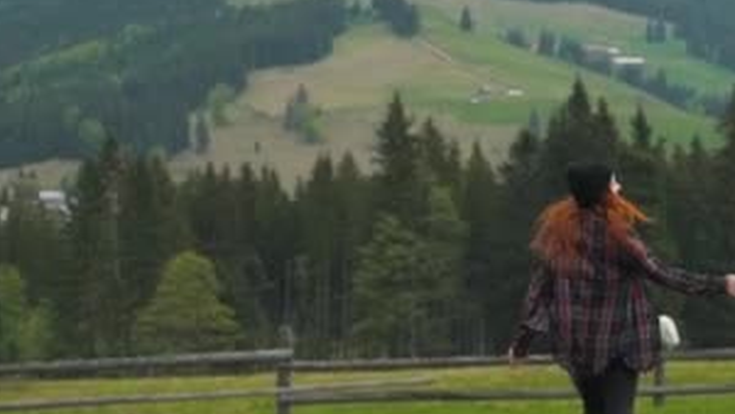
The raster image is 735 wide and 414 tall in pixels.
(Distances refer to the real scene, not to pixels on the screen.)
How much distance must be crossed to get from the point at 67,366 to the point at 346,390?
500cm

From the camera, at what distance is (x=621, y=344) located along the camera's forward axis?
12002mm

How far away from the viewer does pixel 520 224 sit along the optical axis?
249ft

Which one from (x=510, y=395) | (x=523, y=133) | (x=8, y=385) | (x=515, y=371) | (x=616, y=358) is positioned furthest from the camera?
(x=523, y=133)

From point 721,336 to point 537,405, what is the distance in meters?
39.3

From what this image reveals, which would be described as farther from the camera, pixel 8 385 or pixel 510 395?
pixel 8 385

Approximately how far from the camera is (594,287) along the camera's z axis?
39.8 feet

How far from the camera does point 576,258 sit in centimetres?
1215

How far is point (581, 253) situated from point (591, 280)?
0.67ft

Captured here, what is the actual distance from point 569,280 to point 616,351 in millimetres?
607

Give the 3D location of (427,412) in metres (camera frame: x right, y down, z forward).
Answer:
(1.07, 3.67, 30.74)

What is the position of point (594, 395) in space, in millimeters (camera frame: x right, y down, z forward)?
(1628, 1357, 12309)

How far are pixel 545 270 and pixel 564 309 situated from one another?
1.44 feet

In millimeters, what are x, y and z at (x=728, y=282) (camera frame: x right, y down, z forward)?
(2646, 555, 12498)

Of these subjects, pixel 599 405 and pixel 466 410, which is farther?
pixel 466 410

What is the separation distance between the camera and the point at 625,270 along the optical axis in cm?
1213

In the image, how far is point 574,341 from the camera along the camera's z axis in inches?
475

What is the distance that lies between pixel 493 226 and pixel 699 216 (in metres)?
9.29

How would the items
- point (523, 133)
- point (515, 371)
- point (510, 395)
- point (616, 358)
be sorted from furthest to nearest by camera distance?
point (523, 133), point (515, 371), point (510, 395), point (616, 358)

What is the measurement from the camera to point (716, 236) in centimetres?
7559

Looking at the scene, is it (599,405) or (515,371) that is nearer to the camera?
(599,405)

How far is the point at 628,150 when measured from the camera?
7167cm

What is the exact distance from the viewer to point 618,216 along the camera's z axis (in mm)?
12141
